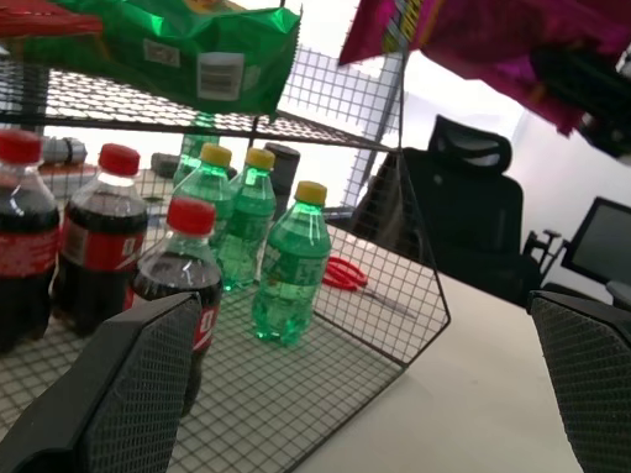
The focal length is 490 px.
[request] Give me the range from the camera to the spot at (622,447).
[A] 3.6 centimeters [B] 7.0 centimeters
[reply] [B] 7.0 centimeters
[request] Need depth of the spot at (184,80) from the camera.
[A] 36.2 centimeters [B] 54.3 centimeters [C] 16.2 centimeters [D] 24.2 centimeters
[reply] [D] 24.2 centimeters
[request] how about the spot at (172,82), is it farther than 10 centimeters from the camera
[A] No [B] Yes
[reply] [B] Yes
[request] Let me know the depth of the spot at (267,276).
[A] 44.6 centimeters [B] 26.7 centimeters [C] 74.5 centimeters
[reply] [A] 44.6 centimeters
